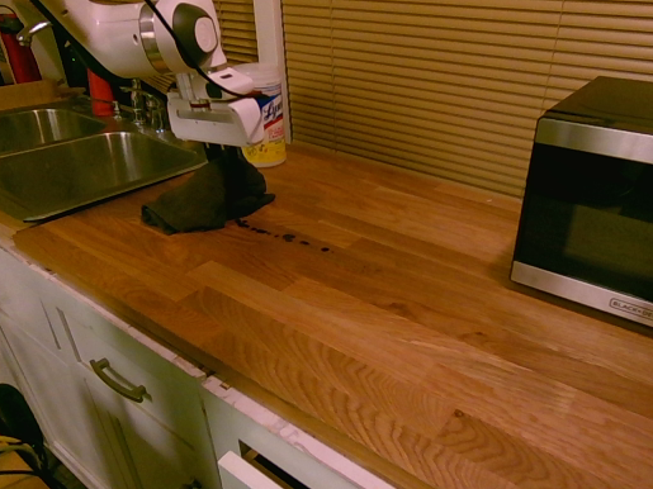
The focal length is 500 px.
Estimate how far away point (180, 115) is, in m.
0.867
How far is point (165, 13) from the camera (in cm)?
65.1
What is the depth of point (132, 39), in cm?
66.0
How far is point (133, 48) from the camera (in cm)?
66.6
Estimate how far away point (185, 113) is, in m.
0.856
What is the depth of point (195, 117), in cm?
84.5
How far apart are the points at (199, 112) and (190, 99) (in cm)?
4.5
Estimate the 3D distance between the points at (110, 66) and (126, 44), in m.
0.043
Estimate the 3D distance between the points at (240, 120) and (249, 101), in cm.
3.4
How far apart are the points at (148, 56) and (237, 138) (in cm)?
17.8
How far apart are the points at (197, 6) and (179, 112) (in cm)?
22.1
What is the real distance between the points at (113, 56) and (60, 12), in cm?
8.6
